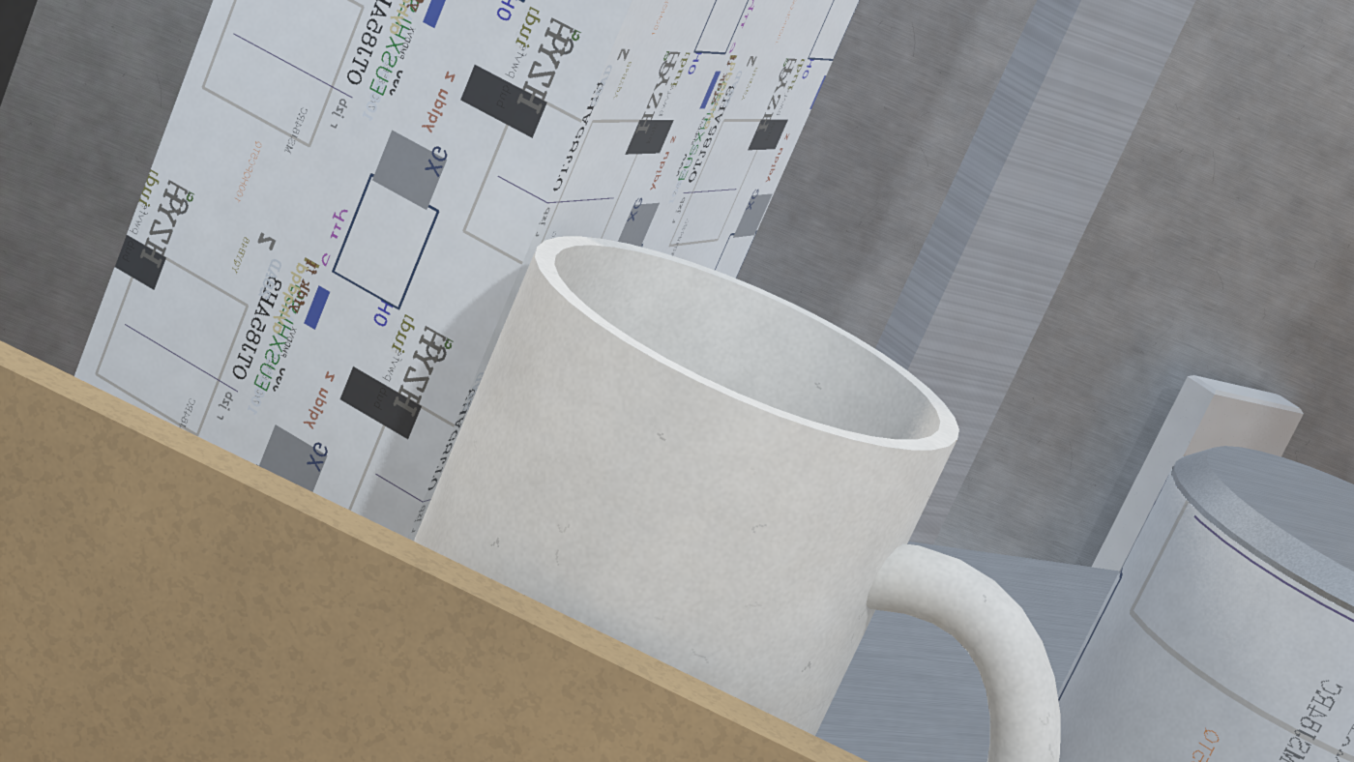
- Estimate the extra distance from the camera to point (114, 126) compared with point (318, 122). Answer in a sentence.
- Subtracting the depth of point (318, 122) from that of point (114, 126) gives 224 centimetres.
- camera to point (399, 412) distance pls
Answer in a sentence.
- Seen from the camera, point (399, 412) lies at a depth of 39 centimetres.
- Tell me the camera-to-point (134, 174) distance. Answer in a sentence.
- In this image, the depth of point (134, 174) is roughly 266 centimetres.
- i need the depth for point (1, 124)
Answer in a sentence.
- Relative to the camera, point (1, 124) sits at a depth of 264 centimetres.
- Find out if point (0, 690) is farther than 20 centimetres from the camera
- yes
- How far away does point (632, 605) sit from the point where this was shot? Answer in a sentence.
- The estimated depth of point (632, 605) from the camera is 34 centimetres.
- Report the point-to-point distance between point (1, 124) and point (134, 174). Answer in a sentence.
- The distance separating point (1, 124) and point (134, 174) is roughly 15 centimetres.
